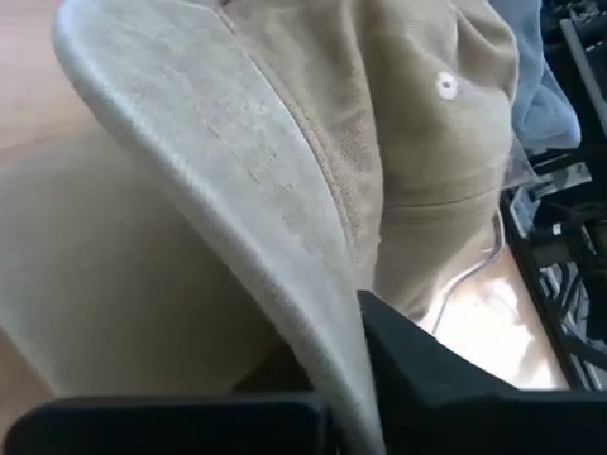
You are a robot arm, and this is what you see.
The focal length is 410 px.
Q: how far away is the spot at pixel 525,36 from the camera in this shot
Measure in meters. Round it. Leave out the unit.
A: 0.37
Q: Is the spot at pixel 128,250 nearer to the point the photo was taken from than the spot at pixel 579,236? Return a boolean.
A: true
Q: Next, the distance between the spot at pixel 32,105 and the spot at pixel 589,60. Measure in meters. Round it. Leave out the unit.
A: 1.04
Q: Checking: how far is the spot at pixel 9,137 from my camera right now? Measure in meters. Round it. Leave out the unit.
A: 0.16
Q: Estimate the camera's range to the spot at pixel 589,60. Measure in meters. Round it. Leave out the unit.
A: 0.86
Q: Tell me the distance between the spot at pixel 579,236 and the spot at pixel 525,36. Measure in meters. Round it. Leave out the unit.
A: 0.31
